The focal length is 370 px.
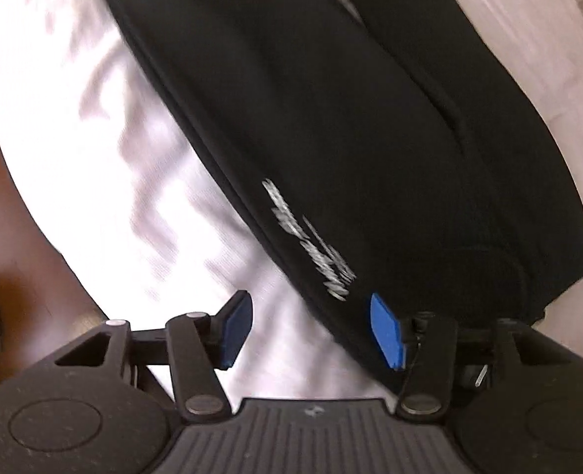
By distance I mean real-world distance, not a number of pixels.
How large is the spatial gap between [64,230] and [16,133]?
7.9 cm

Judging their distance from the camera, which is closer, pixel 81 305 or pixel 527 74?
pixel 81 305

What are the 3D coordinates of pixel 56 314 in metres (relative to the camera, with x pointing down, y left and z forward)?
(0.053, 0.154, 0.200)

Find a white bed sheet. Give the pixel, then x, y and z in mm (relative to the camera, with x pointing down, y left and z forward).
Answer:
[74, 90], at (-93, 146, 198)

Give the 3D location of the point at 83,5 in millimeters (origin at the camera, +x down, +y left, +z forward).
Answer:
(-164, 157, 196)

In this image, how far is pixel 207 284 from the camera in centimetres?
21.9

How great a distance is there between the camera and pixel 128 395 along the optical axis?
60mm

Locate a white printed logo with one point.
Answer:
[317, 256]

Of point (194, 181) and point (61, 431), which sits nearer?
point (61, 431)

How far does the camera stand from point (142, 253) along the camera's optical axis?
21.2 centimetres

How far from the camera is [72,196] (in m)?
0.205

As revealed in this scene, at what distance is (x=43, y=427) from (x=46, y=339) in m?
0.193

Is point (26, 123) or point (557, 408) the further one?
point (26, 123)

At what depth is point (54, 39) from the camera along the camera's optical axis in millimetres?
192

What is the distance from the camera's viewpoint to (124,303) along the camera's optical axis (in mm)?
213

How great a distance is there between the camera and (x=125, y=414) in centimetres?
5.4

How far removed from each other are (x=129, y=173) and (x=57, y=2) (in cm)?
15.6

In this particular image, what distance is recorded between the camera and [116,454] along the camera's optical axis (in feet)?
0.148

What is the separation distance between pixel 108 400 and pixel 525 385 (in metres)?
0.079
